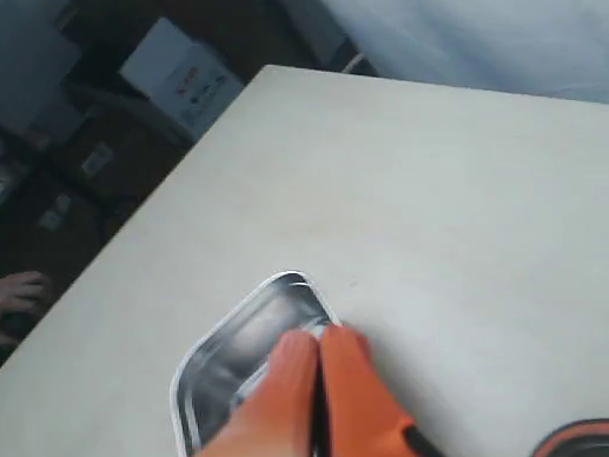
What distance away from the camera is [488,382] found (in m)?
0.391

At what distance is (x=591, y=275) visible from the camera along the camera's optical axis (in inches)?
15.29

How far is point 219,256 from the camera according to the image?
703 mm

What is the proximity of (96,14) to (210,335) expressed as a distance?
191.2cm

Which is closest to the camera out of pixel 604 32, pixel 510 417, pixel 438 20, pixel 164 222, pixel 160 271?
pixel 510 417

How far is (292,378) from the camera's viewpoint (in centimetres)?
9.4

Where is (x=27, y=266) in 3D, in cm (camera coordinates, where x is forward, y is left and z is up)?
(183.5, 85.0, -11.7)

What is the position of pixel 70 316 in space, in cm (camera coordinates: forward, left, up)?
(86.5, 34.0, -12.7)

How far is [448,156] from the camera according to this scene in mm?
550

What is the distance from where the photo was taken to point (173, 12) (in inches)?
68.27

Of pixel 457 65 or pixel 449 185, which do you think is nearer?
pixel 449 185

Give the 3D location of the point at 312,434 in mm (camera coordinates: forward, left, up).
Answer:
(86, -1, -30)

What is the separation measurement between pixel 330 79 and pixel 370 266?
0.356 metres

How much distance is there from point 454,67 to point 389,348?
41.1 centimetres

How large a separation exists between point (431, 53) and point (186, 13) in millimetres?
1217

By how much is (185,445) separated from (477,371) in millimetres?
226

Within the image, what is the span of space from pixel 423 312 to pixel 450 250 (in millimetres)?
59

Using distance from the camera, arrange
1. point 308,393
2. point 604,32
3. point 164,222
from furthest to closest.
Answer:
point 164,222 > point 604,32 > point 308,393

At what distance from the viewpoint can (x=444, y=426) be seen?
39.2cm

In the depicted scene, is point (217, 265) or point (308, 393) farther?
point (217, 265)

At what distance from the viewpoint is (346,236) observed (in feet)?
1.887

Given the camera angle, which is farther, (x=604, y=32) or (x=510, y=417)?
(x=604, y=32)

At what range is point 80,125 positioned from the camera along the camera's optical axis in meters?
2.054
